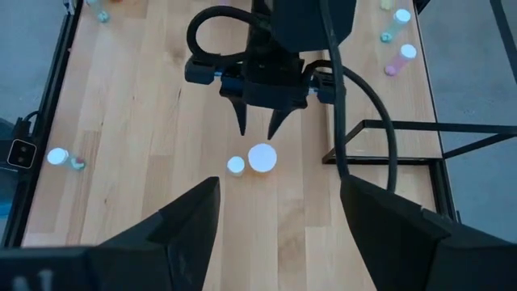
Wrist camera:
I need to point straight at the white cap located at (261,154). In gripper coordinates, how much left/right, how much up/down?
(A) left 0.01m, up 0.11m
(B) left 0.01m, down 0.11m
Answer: (B)
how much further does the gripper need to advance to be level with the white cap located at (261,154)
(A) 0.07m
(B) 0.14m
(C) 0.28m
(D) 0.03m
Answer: (C)
